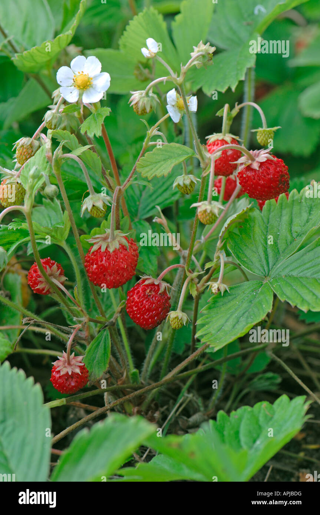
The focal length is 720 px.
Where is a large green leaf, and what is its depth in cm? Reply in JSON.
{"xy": [224, 444], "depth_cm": 20.2}
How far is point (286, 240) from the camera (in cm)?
23.1
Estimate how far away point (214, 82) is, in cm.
29.1
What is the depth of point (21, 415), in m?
0.19
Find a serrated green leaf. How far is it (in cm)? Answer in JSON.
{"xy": [101, 448], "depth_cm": 16.8}
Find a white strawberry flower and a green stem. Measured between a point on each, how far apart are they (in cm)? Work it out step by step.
White strawberry flower: pixel (83, 80), depth ≈ 22.0 cm
Green stem: pixel (75, 232), depth ≈ 22.4 cm
Gap in the image plane ≈ 4.6 cm
Depth gap = 22.4 − 22.0 = 0.4 cm
Straight-line distance = √(gap in the image plane² + depth gap²) = √(4.6² + 0.4²) = 4.6 cm
